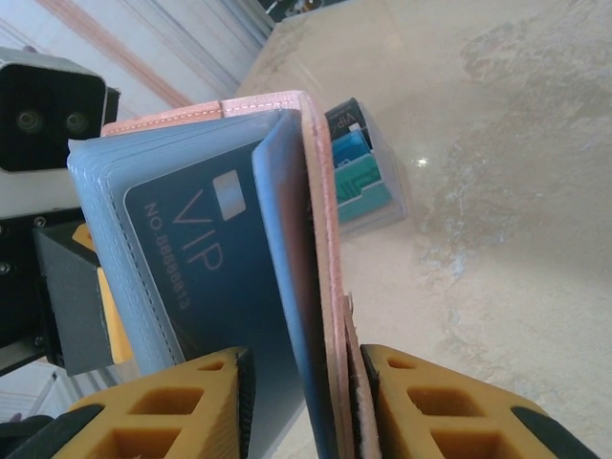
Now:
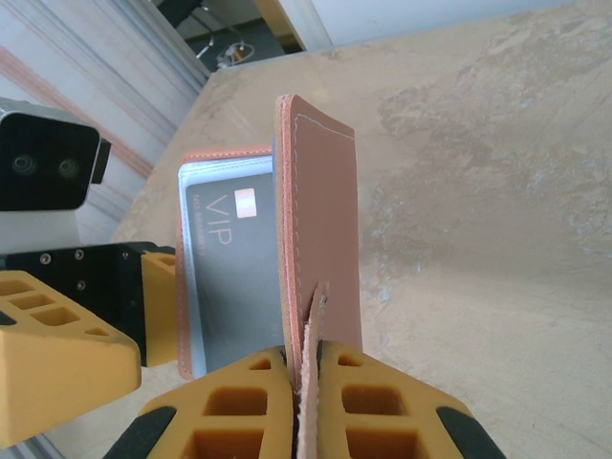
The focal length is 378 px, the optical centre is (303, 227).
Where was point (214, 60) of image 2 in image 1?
[283, 15]
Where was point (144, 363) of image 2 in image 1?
moved
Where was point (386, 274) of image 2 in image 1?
[461, 244]
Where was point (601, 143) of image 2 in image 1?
out of view
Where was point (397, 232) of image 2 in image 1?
[477, 196]
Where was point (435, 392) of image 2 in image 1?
on the gripper
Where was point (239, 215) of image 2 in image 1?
moved
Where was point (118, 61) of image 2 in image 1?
[182, 14]
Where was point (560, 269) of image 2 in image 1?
out of view
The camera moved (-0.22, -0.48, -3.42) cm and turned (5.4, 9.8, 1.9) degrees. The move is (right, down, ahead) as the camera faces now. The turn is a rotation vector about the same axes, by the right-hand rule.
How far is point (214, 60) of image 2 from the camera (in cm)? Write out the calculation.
In image 1: (283, 15)
Lens distortion: small
With the camera's turn undone = (283, 15) rotated by (-5.4, -9.8, -1.9) degrees = (213, 57)
Disparity in y = 57 - 60 = -3 px, too small to triangulate
Depth ≈ 279.5 cm
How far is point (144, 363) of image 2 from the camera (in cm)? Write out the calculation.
In image 1: it moved, so can't triangulate
Depth ≈ 19.1 cm
